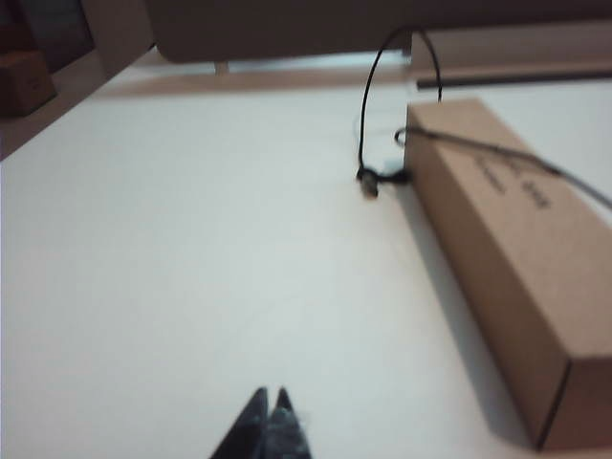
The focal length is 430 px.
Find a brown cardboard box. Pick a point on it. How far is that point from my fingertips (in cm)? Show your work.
Where the fingertips would meet: pixel (271, 404), depth ≈ 9.5 cm
Brown cardboard box: pixel (26, 85), depth ≈ 296.7 cm
Forward = object depth - fingertip depth = 296.7 - 9.5 = 287.2 cm
Right of the fingertips ≈ -195.5 cm
Down from the fingertips ≈ -102.9 cm
Distance = √(forward² + right² + down²) = √(287.2² + (-195.5)² + (-102.9)²) = 362.3 cm
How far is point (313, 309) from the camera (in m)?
0.30
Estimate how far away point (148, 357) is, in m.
0.27
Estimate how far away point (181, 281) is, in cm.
33.0
